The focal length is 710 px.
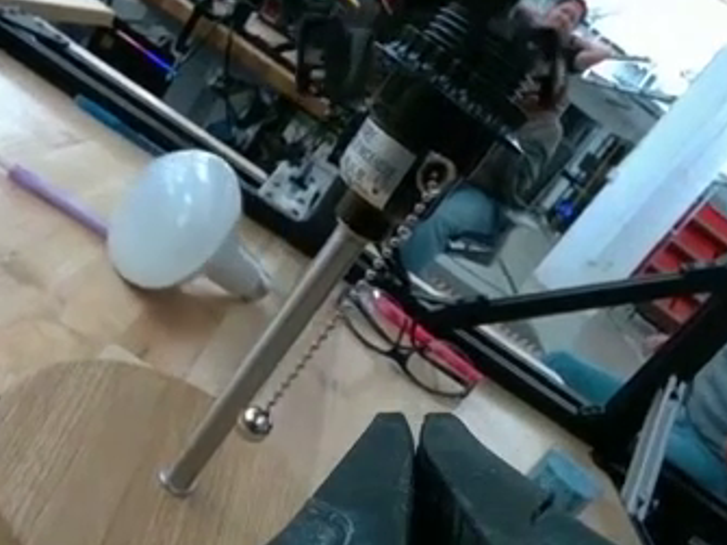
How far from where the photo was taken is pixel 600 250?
434.2cm

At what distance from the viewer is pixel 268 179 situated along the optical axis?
73.1cm

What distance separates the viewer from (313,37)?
58.7cm

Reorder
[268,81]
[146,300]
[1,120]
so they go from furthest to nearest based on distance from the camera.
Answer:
[268,81] > [1,120] > [146,300]

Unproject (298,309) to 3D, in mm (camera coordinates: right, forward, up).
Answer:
(-22, 238, -13)

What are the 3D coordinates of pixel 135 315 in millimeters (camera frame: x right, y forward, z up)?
(-133, 406, -26)

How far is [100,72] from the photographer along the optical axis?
0.71 metres

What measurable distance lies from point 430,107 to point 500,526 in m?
0.15

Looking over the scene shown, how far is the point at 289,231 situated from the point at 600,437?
38.3cm

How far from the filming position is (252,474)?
0.29 metres

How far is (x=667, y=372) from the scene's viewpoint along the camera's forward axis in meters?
0.70

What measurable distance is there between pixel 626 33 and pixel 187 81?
133.91 inches

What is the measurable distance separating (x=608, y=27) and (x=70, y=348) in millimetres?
4852

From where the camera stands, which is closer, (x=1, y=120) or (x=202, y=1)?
(x=1, y=120)

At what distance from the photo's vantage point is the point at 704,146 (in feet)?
13.72

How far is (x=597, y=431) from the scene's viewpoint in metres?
0.73

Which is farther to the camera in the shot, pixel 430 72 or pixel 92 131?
pixel 92 131

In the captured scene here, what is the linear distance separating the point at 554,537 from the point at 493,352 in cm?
68.0

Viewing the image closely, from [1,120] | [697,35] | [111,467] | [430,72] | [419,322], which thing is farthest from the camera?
[697,35]

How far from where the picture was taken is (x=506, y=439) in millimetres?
601

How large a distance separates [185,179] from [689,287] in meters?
0.49

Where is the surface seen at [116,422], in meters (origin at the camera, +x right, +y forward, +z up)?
(-0.096, 0.268, -0.058)
